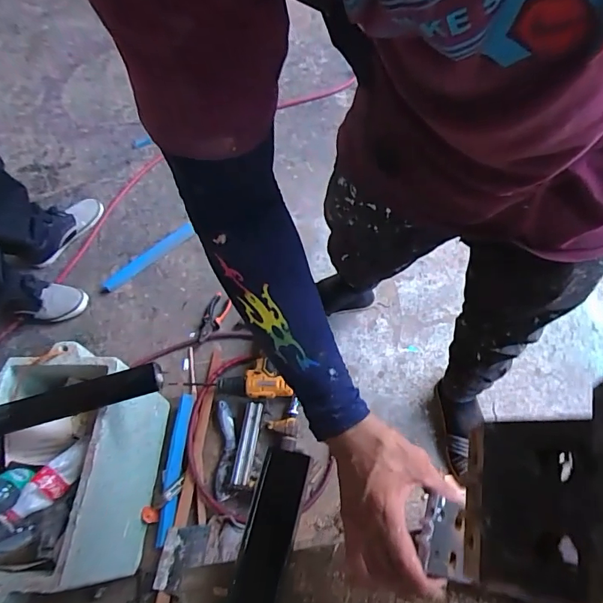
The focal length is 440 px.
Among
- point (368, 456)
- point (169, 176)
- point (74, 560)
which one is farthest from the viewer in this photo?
point (169, 176)

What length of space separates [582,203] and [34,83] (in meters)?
2.010

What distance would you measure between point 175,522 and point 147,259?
74.0 centimetres

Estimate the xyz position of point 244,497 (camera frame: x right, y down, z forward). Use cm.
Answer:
(-12.7, 45.7, 100.1)

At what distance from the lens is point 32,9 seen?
1.922 metres

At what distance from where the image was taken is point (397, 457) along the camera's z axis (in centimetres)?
38.9

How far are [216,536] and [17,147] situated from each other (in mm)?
1459

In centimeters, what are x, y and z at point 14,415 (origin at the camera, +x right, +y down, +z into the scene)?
(-50.6, 21.0, 82.2)

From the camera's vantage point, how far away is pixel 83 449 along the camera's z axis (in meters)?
0.858

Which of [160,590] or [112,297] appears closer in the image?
[160,590]

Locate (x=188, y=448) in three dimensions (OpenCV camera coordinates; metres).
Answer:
(-0.263, 0.355, 1.052)

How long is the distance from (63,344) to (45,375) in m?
0.080

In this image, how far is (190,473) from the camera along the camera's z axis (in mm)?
1026

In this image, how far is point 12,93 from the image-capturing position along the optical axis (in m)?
1.806

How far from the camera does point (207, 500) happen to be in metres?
1.001

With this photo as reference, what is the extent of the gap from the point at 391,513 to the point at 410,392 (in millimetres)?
759

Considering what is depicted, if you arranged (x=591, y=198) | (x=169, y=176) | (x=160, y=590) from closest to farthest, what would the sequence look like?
(x=591, y=198) → (x=160, y=590) → (x=169, y=176)

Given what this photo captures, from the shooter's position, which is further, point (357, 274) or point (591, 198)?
point (357, 274)

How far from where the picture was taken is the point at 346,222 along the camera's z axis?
0.664 m

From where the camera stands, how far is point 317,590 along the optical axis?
440mm

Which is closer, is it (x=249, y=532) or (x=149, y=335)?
(x=249, y=532)

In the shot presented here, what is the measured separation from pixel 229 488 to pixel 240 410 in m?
0.181

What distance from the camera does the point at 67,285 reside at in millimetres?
1302
